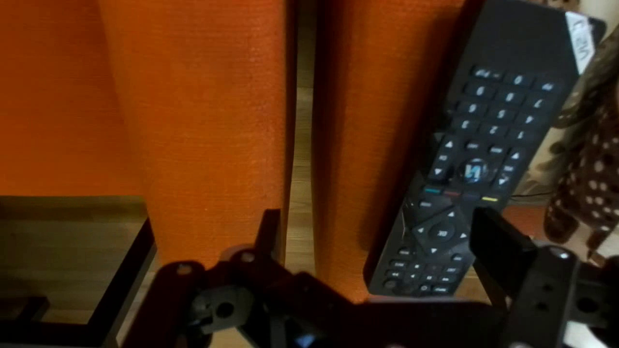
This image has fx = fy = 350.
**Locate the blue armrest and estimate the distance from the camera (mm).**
This image doesn't seem to have a blue armrest in it.

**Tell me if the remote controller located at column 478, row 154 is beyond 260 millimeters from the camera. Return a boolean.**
False

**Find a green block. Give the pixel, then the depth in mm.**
I can't see the green block here.

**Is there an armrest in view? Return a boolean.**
True

